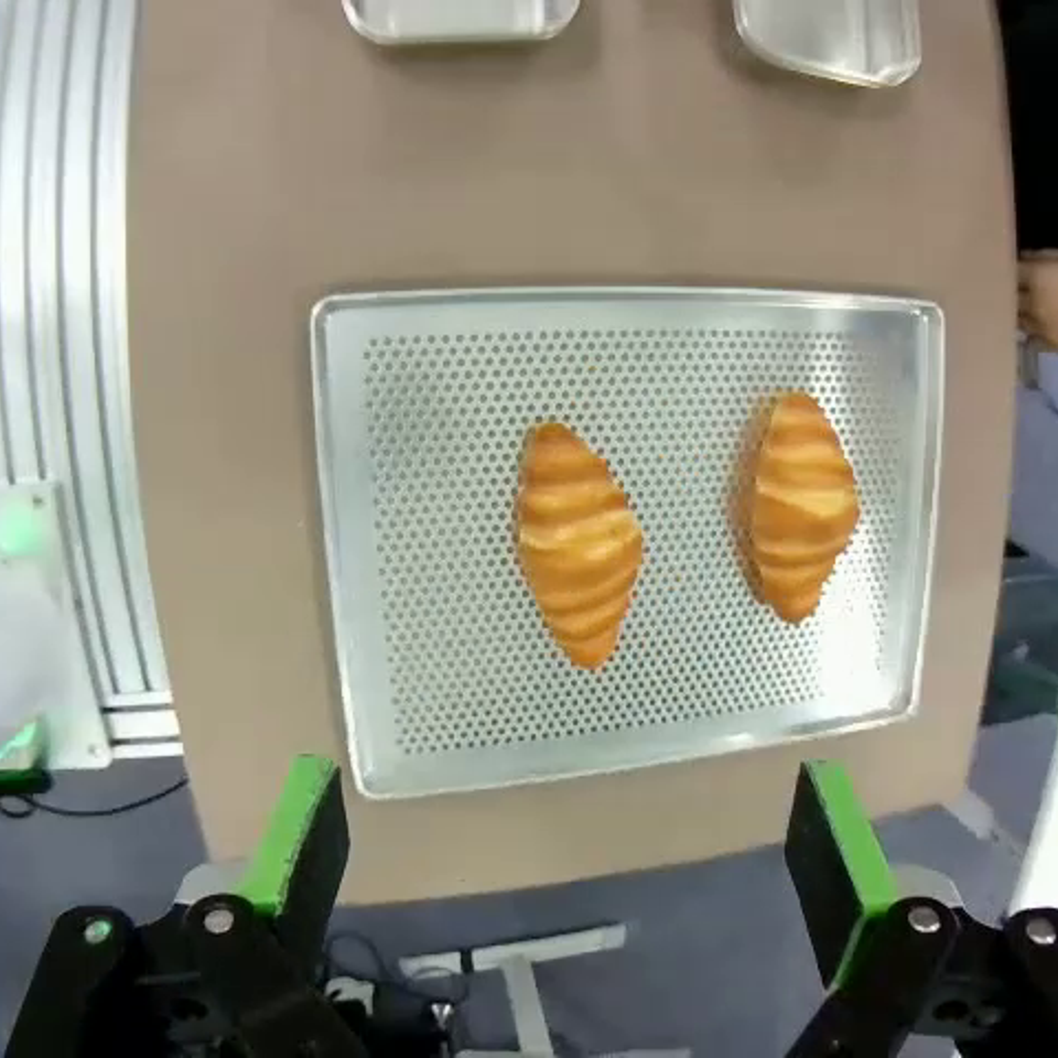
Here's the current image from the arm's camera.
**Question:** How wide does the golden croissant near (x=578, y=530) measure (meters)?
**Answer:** That'd be about 0.069 m.

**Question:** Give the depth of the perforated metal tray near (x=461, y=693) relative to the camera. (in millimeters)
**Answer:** About 490 mm.

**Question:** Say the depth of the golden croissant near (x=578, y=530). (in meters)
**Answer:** 0.434 m from the camera.

